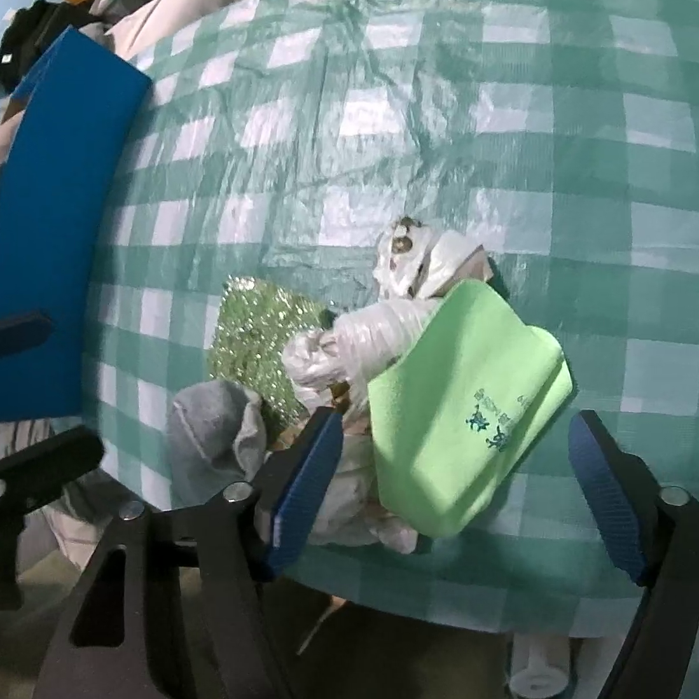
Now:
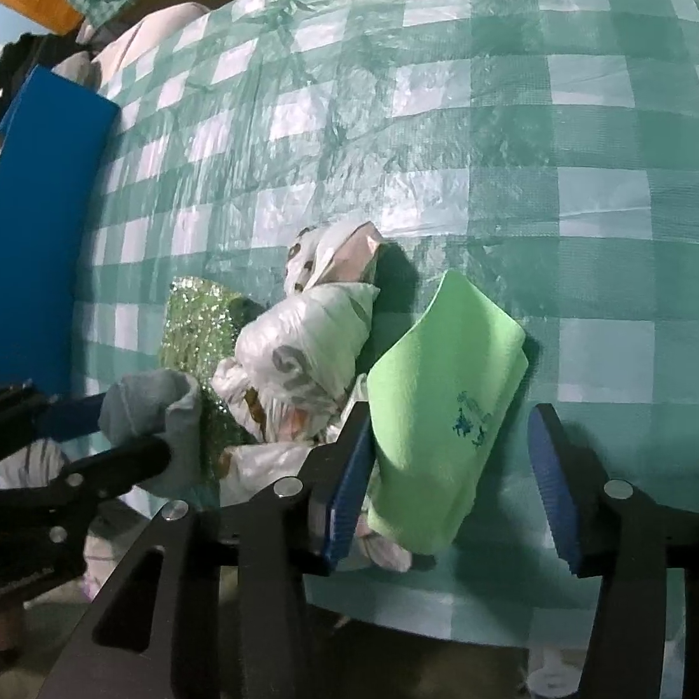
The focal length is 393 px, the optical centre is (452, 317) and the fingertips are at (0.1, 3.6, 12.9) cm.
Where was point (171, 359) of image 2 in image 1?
[226, 364]
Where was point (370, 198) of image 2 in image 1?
[455, 210]
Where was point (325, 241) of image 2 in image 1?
[442, 249]
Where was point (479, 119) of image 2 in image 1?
[562, 147]
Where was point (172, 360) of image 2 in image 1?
[227, 366]
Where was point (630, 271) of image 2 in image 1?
[687, 301]
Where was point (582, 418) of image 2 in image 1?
[638, 427]
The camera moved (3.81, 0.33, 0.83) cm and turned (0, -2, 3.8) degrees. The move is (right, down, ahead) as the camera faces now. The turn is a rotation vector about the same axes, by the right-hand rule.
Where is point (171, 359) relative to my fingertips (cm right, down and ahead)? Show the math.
In image 1: (226, 364)
Lens distortion: too large to triangulate
Estimated depth ≈ 16.7 cm
Right of the camera ≈ -14.8 cm
Down from the camera ≈ 2.2 cm
From the fingertips = (right, down, depth) − fingertips = (-14.8, 2.2, 16.7) − (0.1, 3.6, 12.9) = (-14.9, -1.4, 3.8) cm
Would the fingertips close on that exact spot? no
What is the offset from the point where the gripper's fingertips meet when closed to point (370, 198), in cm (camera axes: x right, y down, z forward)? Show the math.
In image 1: (455, 210)
Lens distortion: small
Without the rotation = (455, 210) rotated by (0, 2, -3.8) degrees = (462, 210)
Disparity in x = 462 − 370 = 92 px
Pixels from centre = 462 − 452 = 10 px
Depth = (focal length × move right − pixels from centre × move ahead) / disparity = (393 × 3.81 − 10 × 0.83) / 92 = (1497.33 − 8.3) / 92 = 1489.03 / 92 = 16.2 cm
Right of the camera ≈ -3.5 cm
Down from the camera ≈ -5.1 cm
From the fingertips = (right, down, depth) − fingertips = (-3.5, -5.1, 16.2) − (0.1, 3.6, 12.9) = (-3.6, -8.7, 3.3) cm
Would the fingertips close on that exact spot? no
